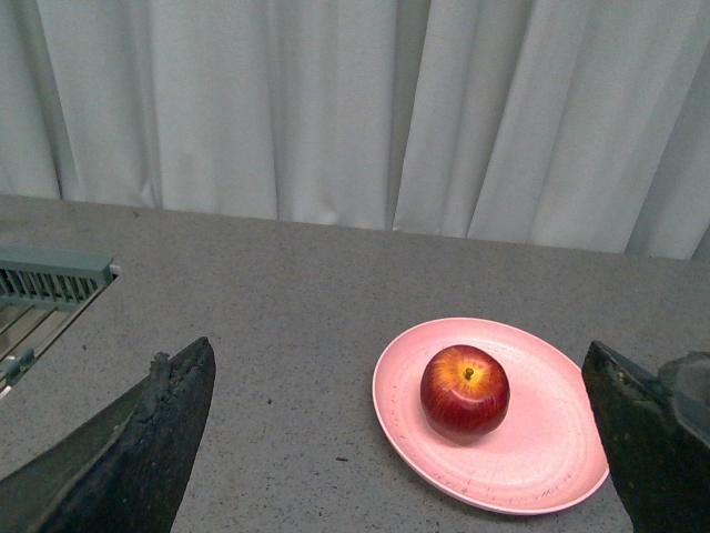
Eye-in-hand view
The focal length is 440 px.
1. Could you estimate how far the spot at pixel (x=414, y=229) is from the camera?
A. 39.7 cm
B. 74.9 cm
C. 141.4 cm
B.
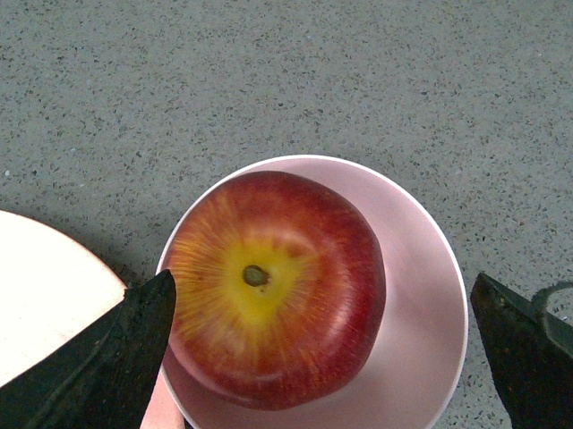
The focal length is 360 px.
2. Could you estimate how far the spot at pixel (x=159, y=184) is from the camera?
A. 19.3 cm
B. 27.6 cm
A.
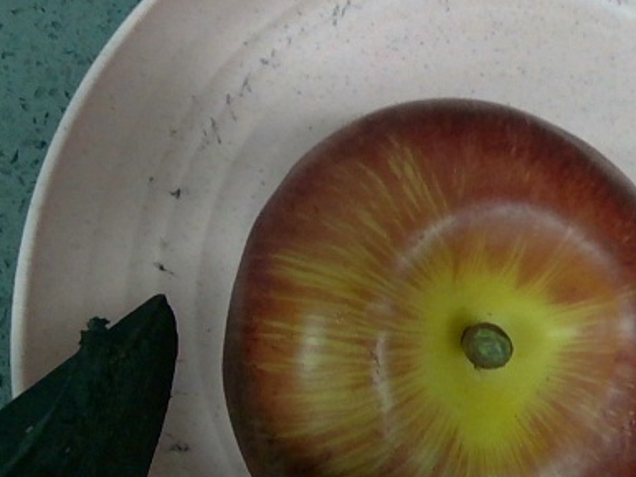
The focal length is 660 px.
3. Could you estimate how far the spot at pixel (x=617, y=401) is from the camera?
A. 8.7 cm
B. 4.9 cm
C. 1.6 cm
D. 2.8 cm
A.
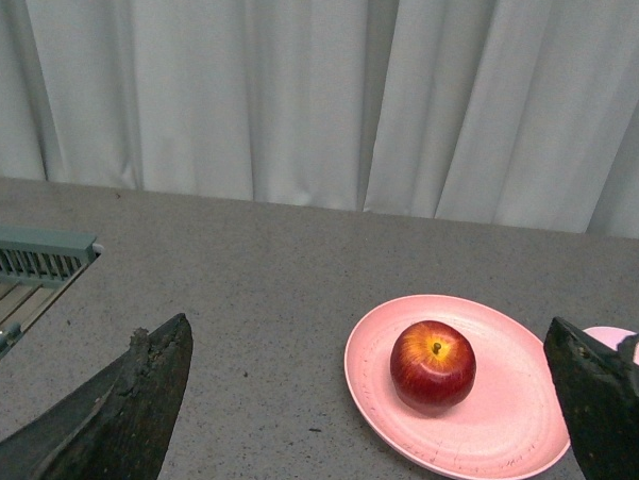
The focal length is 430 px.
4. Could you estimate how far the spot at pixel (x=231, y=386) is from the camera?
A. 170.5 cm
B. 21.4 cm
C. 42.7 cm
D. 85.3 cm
C.
